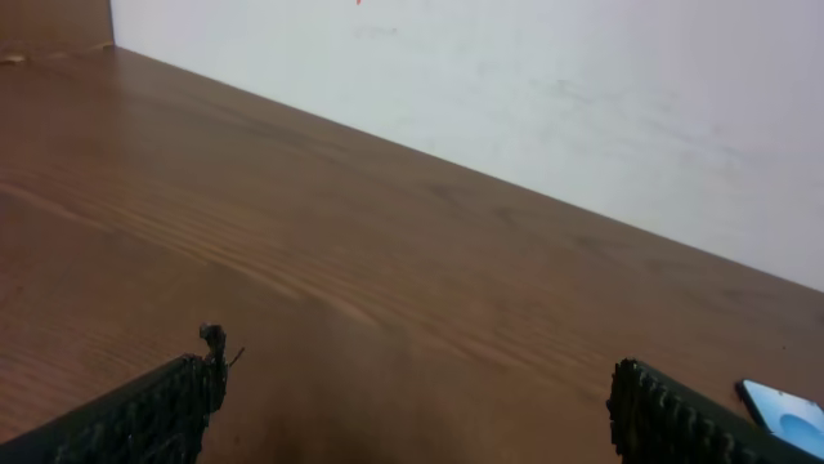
> For a straight-on approach to the phone at [788, 414], what lateral and vertical repositioning does the gripper need first?
A: 32.0 centimetres to the right, 22.4 centimetres down
B: 32.0 centimetres to the left, 22.4 centimetres up
C: 32.0 centimetres to the right, 22.4 centimetres up
D: 32.0 centimetres to the left, 22.4 centimetres down
A: 32.0 centimetres to the right, 22.4 centimetres down
> Along the line the hand is pointing, how far ahead of the fingertips does the phone at [788, 414] lie?
A: 26.2 centimetres
B: 18.0 centimetres
B: 18.0 centimetres
